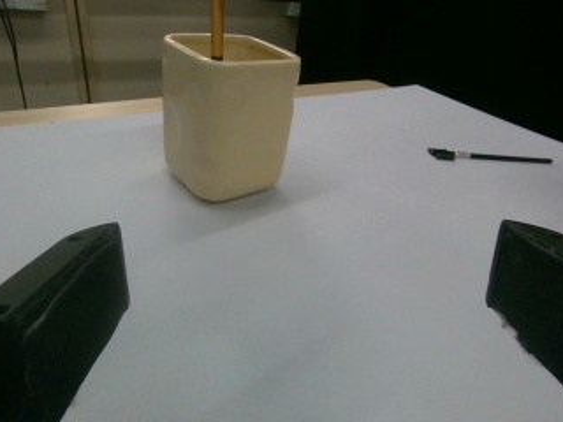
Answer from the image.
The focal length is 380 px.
Question: Which is the more faraway one, the brush at (489, 159) or the cup at (229, 115)?
Answer: The brush is the more distant one.

Question: Does a 70 mm opening suffice to grasp the cup at (229, 115) across its width?
Answer: No

